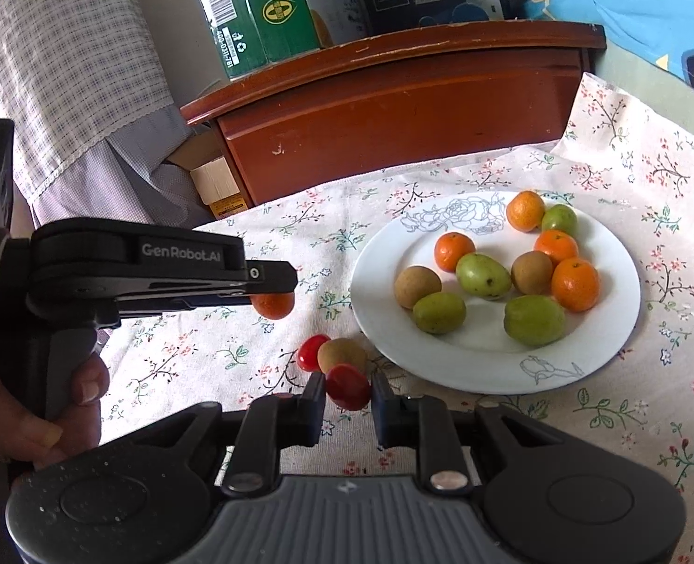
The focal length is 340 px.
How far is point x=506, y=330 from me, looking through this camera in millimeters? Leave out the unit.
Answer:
176
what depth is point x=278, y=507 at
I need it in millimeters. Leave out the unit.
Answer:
48
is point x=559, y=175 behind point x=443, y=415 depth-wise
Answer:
Yep.
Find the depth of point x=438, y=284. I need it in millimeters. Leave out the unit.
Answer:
213
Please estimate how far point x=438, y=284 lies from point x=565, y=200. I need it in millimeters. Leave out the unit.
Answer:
172
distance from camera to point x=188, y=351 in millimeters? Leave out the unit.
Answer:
267
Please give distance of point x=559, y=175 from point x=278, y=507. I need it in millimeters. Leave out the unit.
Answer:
378
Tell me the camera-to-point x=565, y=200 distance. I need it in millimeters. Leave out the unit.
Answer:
267
